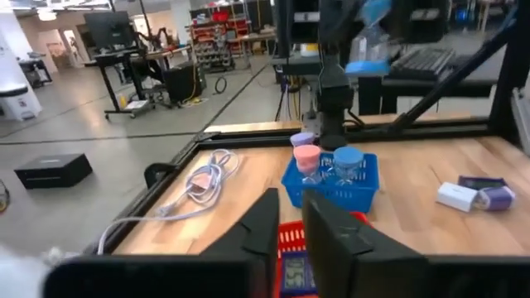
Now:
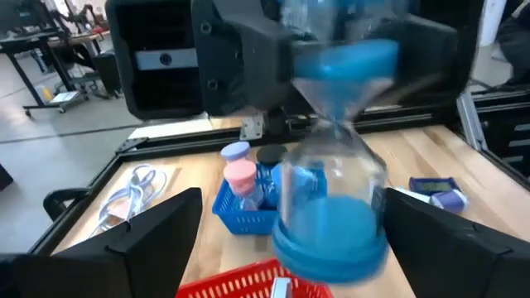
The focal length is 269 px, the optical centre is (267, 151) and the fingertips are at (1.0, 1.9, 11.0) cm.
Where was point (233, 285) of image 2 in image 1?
[299, 233]
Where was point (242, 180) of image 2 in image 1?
[307, 158]
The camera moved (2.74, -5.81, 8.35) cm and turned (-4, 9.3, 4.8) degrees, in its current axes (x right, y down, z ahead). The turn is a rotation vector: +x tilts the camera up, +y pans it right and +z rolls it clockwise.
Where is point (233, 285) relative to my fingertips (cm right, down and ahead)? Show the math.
Same point in image 1: (299, 233)
Lens distortion: small
Corrected for the turn = (299, 233) rotated by (4, -9.3, -4.8) degrees = (261, 211)
Parallax in y = 211 − 285 = -74 px
Pixels from centre = 211 − 151 = 60 px
Depth = (focal length × move down − pixels from centre × move ahead) / parallax = (269 × (-5.81) − 60 × 8.35) / (-74) = (-1562.89 − 501) / (-74) = -2063.89 / (-74) = 27.9 cm
Right of the camera = (x − centre x) × depth / focal length = (233 − 267) × 27.9 / 269 = -3.5 cm
Down from the camera = (y − centre y) × depth / focal length = (285 − 151) × 27.9 / 269 = 13.9 cm
Offset = (right, down, depth) − fingertips = (-3.5, 13.9, 27.9) − (1.0, 1.9, 11.0) = (-4.5, 12.0, 16.9) cm
If I closed now, would that point be between the fingertips? no
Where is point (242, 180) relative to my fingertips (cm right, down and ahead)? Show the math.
Same point in image 1: (307, 158)
Lens distortion: small
Corrected for the turn = (307, 158) rotated by (4, -9.3, -4.8) degrees = (263, 138)
Parallax in y = 138 − 180 = -42 px
Pixels from centre = 138 − 151 = -13 px
Depth = (focal length × move down − pixels from centre × move ahead) / parallax = (269 × (-5.81) − (-13) × 8.35) / (-42) = (-1562.89 − (-108.55)) / (-42) = -1454.34 / (-42) = 34.6 cm
Right of the camera = (x − centre x) × depth / focal length = (242 − 267) × 34.6 / 269 = -3.2 cm
Down from the camera = (y − centre y) × depth / focal length = (180 − 151) × 34.6 / 269 = 3.7 cm
Offset = (right, down, depth) − fingertips = (-3.2, 3.7, 34.6) − (1.0, 1.9, 11.0) = (-4.2, 1.8, 23.6) cm
If I closed now, would that point be between the fingertips? no
